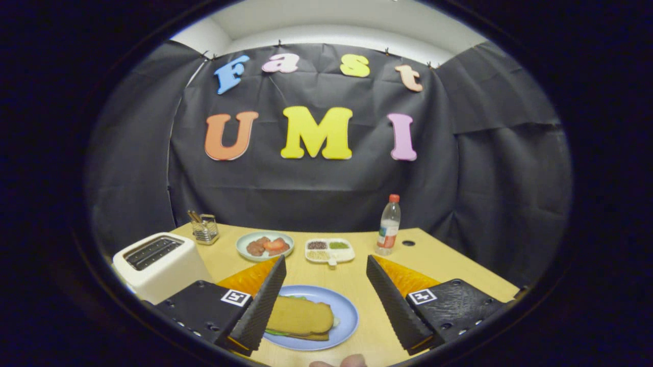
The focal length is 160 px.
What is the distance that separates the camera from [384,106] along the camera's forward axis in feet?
2.63

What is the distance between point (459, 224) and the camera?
2.543 ft

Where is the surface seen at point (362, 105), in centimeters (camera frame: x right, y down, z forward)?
(17.6, -51.8, 80.0)

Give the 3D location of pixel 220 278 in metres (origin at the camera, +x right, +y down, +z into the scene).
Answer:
(-0.292, 0.275, 0.284)

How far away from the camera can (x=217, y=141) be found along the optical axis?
0.72 m

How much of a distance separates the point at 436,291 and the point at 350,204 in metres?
0.79

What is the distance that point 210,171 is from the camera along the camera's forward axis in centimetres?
72.2

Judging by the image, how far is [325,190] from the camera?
2.697 ft

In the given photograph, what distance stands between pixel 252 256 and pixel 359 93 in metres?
1.02

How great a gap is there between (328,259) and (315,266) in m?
0.05

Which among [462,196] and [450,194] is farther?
[450,194]

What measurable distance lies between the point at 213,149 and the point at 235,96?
387mm

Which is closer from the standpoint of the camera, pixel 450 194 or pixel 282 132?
pixel 282 132

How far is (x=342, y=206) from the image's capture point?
0.84m

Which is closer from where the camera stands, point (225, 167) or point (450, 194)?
point (225, 167)

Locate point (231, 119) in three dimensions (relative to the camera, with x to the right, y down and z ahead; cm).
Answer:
(-56.6, -44.0, 72.4)

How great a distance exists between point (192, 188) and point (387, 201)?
1139 mm

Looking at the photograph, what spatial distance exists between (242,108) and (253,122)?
14.2cm

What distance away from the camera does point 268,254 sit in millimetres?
459

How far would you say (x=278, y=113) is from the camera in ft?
2.51

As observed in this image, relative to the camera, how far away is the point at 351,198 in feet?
2.75
